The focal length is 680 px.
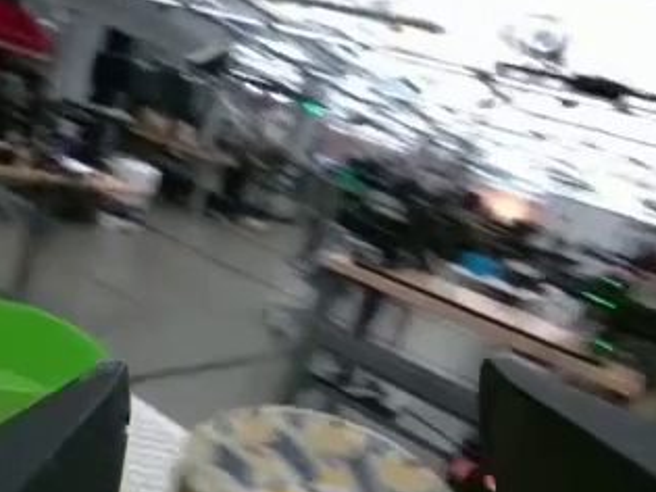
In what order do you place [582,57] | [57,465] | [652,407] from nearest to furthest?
[57,465]
[652,407]
[582,57]

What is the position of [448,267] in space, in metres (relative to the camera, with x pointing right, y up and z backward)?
(0.488, -0.094, -2.902)

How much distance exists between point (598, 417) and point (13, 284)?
3.642 metres

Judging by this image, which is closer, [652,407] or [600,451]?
[600,451]

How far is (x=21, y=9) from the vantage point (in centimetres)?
483.7

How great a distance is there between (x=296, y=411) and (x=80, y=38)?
17.353ft

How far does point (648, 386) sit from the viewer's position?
7.908 feet

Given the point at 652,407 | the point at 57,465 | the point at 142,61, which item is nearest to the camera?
the point at 57,465

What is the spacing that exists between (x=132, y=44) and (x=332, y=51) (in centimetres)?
154.7

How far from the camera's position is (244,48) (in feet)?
16.340

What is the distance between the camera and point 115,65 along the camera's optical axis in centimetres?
499.5

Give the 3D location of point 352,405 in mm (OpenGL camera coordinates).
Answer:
(94, -665, -2830)

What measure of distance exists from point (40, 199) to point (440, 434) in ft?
6.900

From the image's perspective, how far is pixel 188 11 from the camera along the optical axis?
5.014m

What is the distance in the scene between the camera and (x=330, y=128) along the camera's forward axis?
483.1 cm

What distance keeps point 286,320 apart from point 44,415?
4192 mm

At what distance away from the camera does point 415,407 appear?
2.716 metres

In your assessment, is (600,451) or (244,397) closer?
(600,451)

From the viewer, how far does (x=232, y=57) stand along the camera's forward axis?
500.7 centimetres

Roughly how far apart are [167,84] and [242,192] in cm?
101.4

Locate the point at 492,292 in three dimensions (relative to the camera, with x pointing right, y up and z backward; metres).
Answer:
(0.621, -0.184, -2.712)

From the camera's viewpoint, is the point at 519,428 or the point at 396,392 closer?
the point at 519,428

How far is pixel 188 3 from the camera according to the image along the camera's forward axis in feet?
16.389
